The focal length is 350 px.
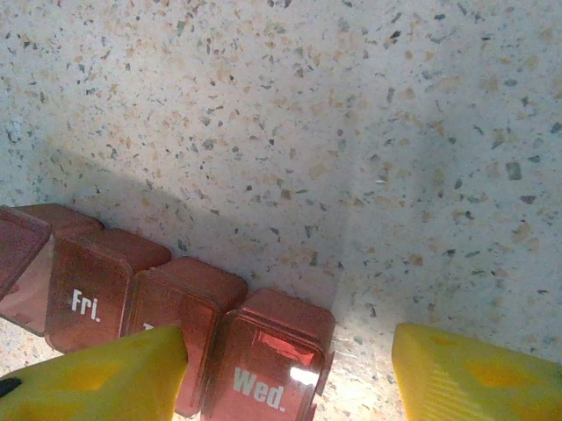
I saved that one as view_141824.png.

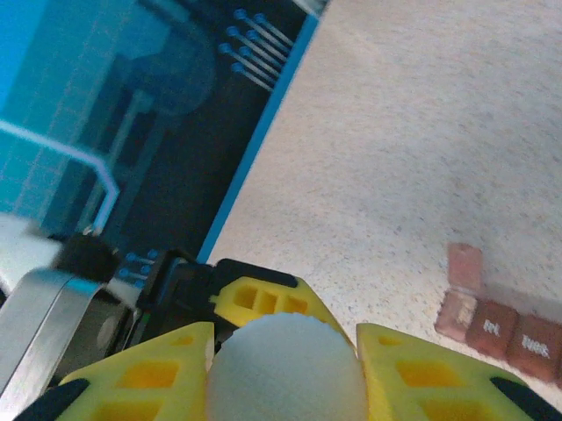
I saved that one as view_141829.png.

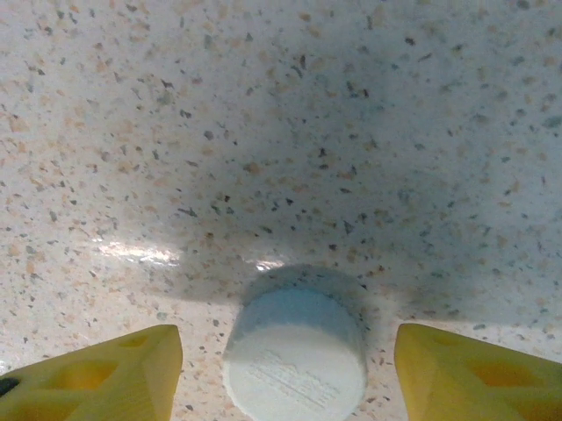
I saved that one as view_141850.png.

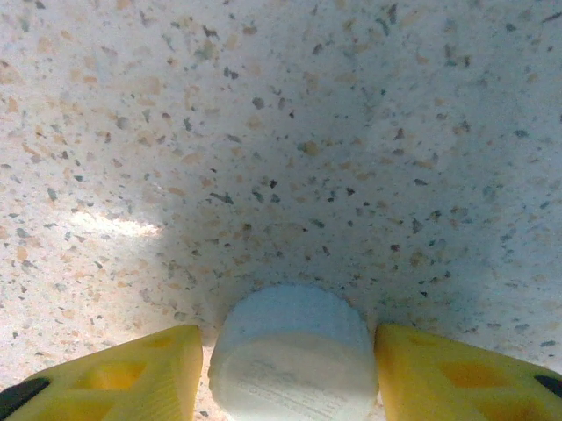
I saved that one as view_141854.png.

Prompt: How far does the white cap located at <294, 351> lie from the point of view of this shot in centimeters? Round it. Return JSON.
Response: {"result_cm": 7}

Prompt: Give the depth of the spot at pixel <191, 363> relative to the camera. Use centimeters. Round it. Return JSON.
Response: {"result_cm": 8}

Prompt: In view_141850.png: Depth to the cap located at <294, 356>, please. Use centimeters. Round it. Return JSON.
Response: {"result_cm": 9}

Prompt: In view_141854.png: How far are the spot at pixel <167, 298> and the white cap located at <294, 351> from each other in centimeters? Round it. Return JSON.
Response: {"result_cm": 4}

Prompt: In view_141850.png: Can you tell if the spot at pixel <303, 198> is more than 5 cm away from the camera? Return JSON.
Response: {"result": true}

